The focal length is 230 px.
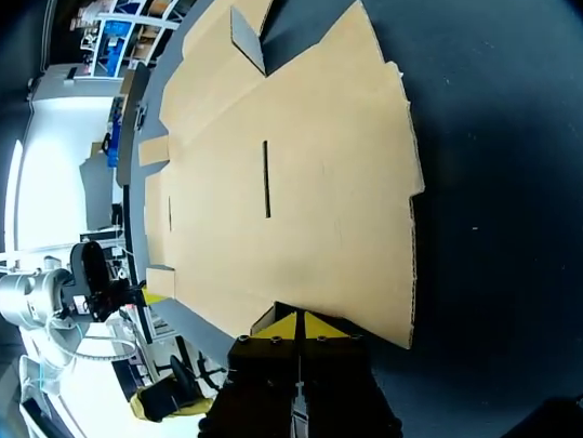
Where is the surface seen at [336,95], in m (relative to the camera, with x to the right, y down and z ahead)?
(0.020, -0.057, 0.093)

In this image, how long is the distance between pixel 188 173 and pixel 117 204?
55.46 inches

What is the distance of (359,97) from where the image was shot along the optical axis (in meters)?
0.085

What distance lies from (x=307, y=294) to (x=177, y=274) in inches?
8.03

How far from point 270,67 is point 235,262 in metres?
0.137

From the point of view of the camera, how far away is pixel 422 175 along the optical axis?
0.231 ft

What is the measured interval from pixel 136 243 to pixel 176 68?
18.20 inches

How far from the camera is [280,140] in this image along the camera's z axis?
0.394ft

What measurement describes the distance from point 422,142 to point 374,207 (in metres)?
0.032

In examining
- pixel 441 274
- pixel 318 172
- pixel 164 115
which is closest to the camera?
pixel 441 274

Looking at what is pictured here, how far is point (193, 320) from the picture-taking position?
23.5cm

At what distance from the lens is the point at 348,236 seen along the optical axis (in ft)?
0.307

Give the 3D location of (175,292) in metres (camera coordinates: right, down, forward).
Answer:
(-0.150, 0.092, 0.256)

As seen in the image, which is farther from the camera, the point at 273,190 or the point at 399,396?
the point at 273,190

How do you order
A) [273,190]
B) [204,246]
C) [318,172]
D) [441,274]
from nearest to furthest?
[441,274]
[318,172]
[273,190]
[204,246]

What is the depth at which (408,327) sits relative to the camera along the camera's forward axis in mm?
74

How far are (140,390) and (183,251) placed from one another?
2.707 m

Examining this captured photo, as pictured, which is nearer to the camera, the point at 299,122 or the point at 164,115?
the point at 299,122

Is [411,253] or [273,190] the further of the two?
[273,190]

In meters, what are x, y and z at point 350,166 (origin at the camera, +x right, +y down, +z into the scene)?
(0.025, -0.022, 0.091)

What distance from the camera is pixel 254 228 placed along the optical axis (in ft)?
0.454

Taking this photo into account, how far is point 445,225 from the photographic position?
6.5cm

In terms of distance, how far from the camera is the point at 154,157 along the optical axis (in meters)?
0.254
